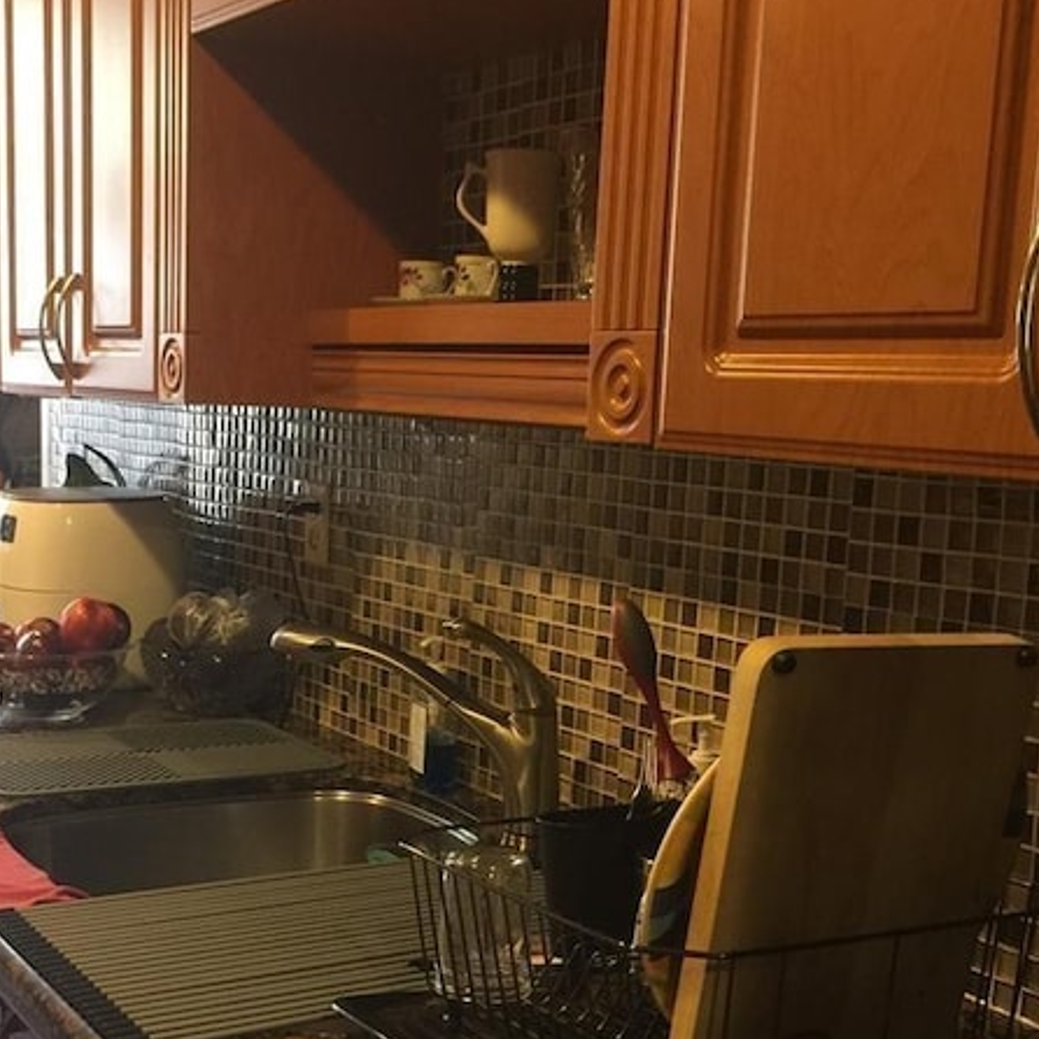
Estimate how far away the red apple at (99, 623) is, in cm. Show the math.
Opposite edges: (58, 625), (131, 625)
Physical size: about 10.0 cm
Apparent size = 131 - 58 = 73 px
Focal length: about 1610 px
Depth = focal length * physical size / apparent size = 1610 * 10.0 / 73 = 220.5 cm
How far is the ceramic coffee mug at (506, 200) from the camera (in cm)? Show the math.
Opposite edges: (509, 147), (509, 265)
Physical size: about 11.8 cm
Apparent size = 265 - 147 = 118 px
Depth = focal length * physical size / apparent size = 1610 * 11.8 / 118 = 161.0 cm
